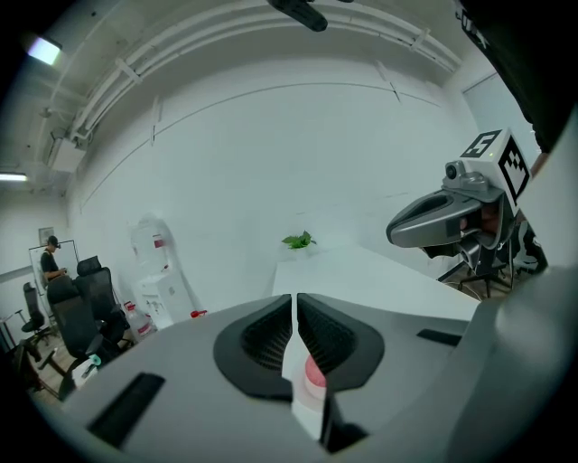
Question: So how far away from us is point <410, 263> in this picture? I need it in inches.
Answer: It's 40.1 inches away.

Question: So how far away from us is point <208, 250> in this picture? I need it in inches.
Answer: It's 37.3 inches away.

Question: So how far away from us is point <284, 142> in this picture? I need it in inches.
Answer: It's 34.7 inches away.

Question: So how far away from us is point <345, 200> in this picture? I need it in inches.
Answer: It's 36.9 inches away.

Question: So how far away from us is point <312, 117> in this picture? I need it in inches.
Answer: It's 34.0 inches away.

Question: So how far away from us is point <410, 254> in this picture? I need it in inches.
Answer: It's 39.6 inches away.

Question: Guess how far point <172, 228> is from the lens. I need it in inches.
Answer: 36.0 inches.

